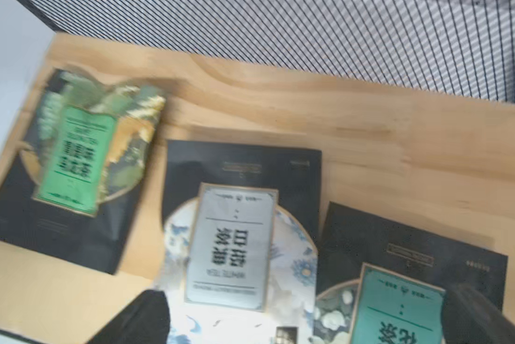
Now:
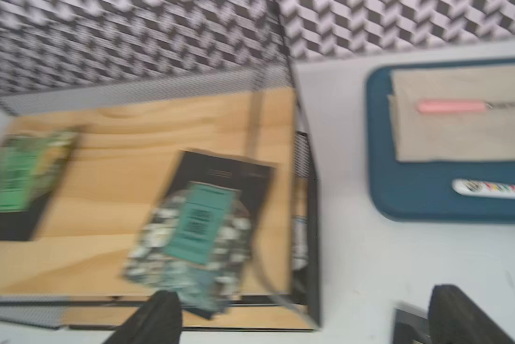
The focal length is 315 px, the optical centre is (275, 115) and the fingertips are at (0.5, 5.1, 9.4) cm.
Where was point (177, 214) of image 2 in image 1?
[349, 325]
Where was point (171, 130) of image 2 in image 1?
[322, 133]
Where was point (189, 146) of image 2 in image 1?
[358, 178]
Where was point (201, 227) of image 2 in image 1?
out of view
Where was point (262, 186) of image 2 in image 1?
[494, 290]
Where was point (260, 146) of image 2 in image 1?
[482, 211]
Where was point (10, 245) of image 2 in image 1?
[83, 274]
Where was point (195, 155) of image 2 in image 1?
[362, 214]
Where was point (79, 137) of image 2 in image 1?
[167, 105]
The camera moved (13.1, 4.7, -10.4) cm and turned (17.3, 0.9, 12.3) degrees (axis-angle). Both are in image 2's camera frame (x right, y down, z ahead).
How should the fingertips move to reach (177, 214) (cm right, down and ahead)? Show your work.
In image 1: (349, 325)
Lens distortion: small
Corrected for the turn = (349, 325) rotated by (-17.3, -0.9, -12.3) degrees = (434, 471)
Shift in x = 434 - 177 = 257 px
Pixels from centre = 434 - 275 = 159 px
Depth = (focal length · move right - pixels from centre · move ahead) / shift = (315 · 13.1 - 159 · (-10.4)) / 257 = (4126.5 - (-1653.6)) / 257 = 5780.1 / 257 = 22.5 cm
Right of the camera ≈ -7.0 cm
Down from the camera ≈ 6.6 cm
From the fingertips = (right, down, depth) - fingertips = (-7.0, 6.6, 22.5) - (0.5, 5.1, 9.4) = (-7.5, 1.5, 13.1) cm
Between the fingers? no
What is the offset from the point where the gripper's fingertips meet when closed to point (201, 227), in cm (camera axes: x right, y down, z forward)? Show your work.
In image 1: out of view, so can't triangulate
Depth ≈ 20.7 cm
Right of the camera ≈ -4.9 cm
Down from the camera ≈ 6.9 cm
From the fingertips = (right, down, depth) - fingertips = (-4.9, 6.9, 20.7) - (0.5, 5.1, 9.4) = (-5.4, 1.8, 11.3) cm
Between the fingers? no
